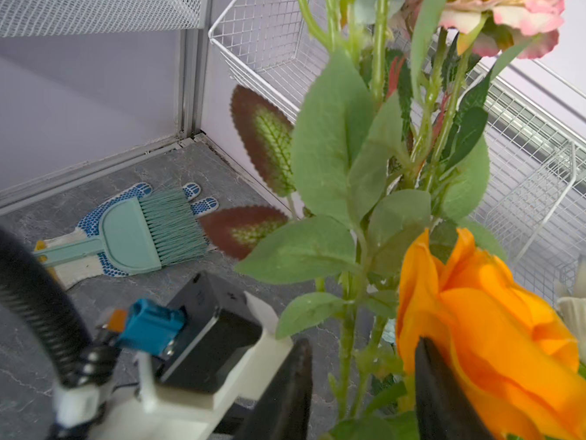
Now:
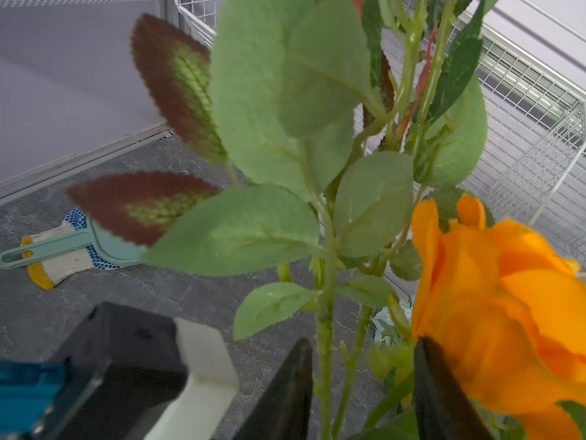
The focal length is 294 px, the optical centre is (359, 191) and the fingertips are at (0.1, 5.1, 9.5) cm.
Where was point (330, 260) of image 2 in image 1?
[361, 275]
